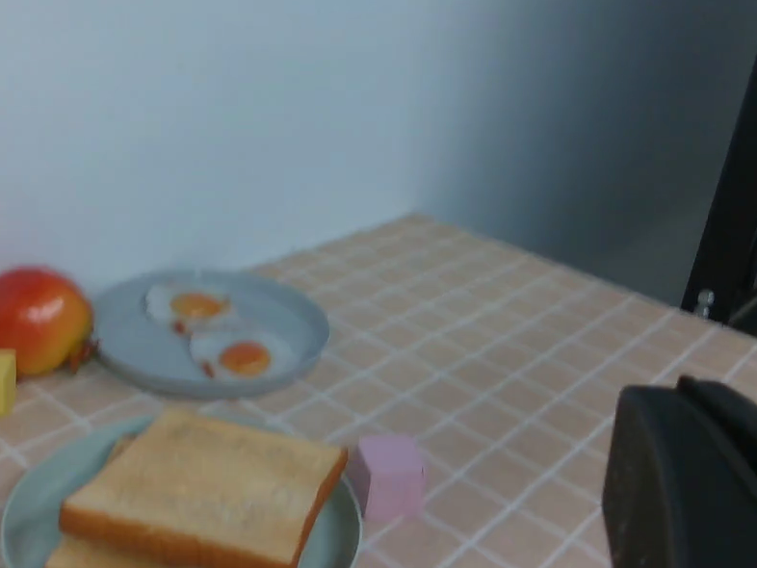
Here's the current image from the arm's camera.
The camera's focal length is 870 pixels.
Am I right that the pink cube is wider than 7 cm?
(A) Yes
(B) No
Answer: B
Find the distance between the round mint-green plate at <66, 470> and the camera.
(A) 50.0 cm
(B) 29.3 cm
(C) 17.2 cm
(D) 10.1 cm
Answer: A
